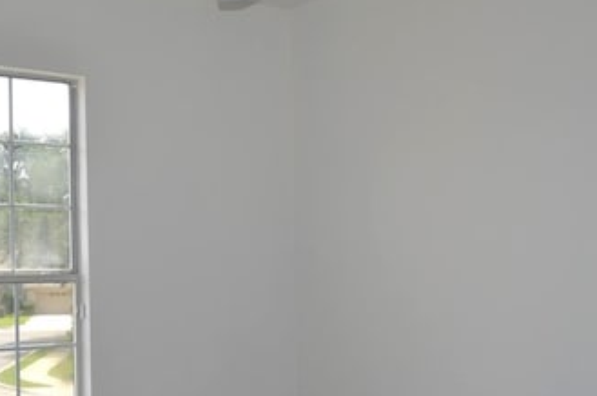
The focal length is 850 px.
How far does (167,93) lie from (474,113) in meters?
1.46

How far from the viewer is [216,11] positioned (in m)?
4.39

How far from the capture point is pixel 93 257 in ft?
12.6

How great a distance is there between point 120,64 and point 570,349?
2339 millimetres

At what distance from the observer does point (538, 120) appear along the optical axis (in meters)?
3.53

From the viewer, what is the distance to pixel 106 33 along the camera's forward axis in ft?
13.0

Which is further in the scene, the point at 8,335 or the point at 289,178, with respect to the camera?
the point at 289,178

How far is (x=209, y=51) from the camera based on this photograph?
4349mm

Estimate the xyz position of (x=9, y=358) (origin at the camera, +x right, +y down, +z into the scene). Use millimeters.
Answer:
(-1264, 702, 3640)

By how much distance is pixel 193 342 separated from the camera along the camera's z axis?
13.6 feet

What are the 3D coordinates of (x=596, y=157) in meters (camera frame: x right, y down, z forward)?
(1.12, -0.15, 3.33)

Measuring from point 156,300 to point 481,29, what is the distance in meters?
1.91

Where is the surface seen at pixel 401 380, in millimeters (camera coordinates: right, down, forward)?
(484, 856, 3989)

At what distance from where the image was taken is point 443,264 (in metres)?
3.85

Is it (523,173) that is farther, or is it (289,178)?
(289,178)

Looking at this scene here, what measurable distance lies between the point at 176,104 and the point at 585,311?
2.11m

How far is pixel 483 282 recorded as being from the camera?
3.68 m

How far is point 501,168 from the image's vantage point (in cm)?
365

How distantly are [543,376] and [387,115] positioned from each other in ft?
4.70

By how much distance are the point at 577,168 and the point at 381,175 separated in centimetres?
103
